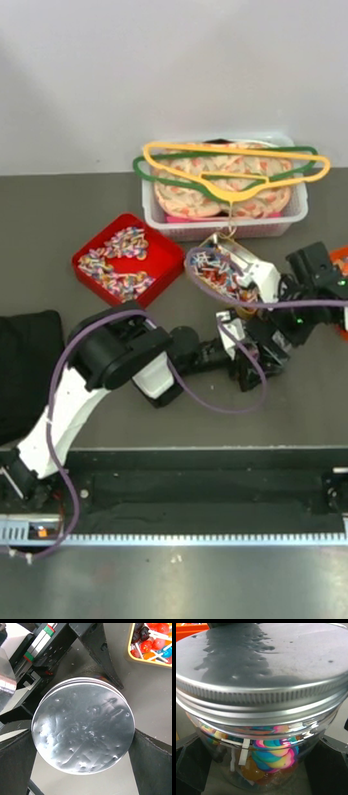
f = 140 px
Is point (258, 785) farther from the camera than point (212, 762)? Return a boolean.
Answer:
False
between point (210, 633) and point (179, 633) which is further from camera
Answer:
Point (179, 633).
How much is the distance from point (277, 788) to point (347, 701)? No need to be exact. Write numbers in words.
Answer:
Six inches.
